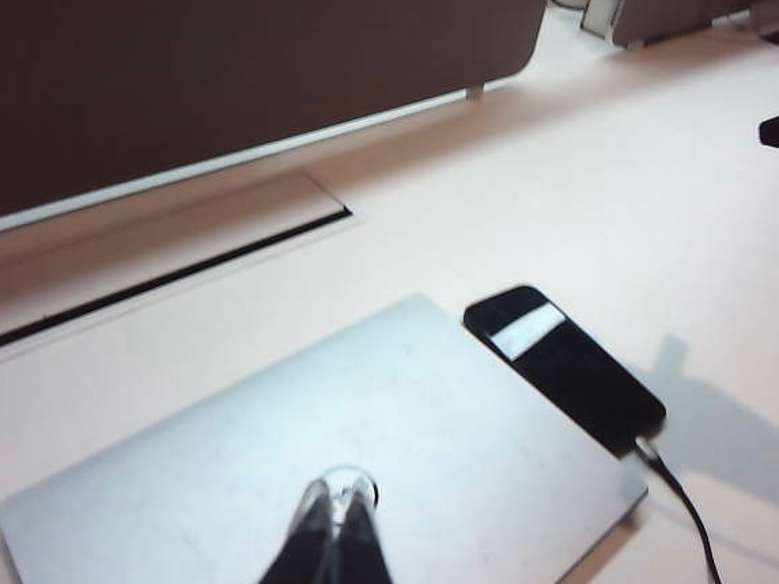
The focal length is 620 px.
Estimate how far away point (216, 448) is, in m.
0.387
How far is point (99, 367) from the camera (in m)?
0.451
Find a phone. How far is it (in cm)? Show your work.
Position in the image: (564, 364)
Edge pixels: (489, 297), (648, 437)
Size in the image = sqrt((648 - 489)^2 + (437 - 297)^2) = 212 px
Actual size ≈ 16.4 cm
Distance = focal length * actual size / size in the image = 620 * 16.4 / 212 = 48.0 cm
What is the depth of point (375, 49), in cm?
67.5
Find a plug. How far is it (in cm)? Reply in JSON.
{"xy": [653, 455], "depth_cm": 43.9}
